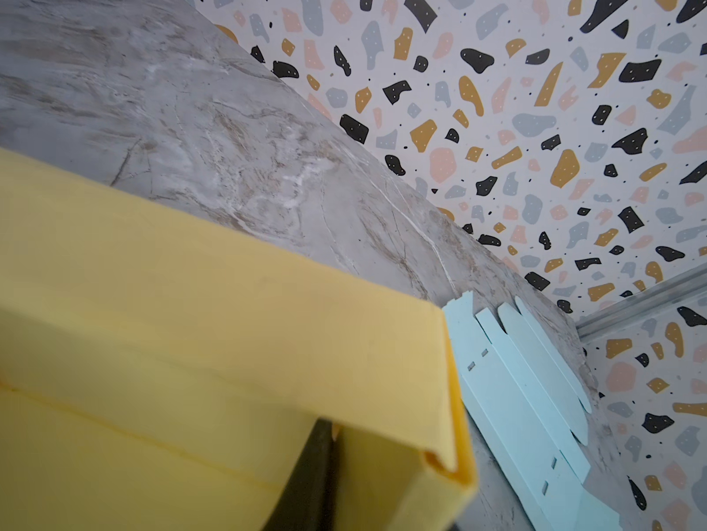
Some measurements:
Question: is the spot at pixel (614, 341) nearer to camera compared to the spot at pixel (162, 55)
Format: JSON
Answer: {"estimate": false}

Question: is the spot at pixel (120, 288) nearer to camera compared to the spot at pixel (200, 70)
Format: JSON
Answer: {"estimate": true}

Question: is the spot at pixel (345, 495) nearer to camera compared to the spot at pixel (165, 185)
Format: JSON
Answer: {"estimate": true}

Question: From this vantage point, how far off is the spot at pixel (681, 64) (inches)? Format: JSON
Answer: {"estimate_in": 15.6}

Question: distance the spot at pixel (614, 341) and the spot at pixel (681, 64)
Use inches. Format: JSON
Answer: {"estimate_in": 19.3}

